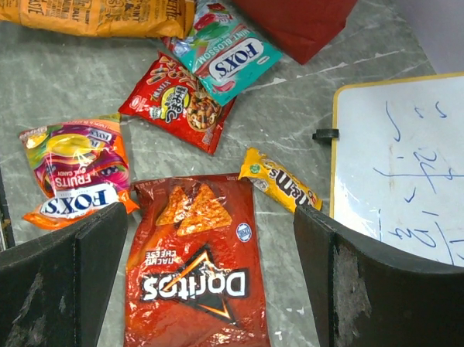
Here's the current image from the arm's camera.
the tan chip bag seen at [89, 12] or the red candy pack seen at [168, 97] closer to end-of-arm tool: red candy pack
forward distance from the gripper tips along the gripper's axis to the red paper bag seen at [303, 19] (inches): 14
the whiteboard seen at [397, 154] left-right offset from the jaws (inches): 9 to the right
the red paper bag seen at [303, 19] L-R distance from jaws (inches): 4 to the right
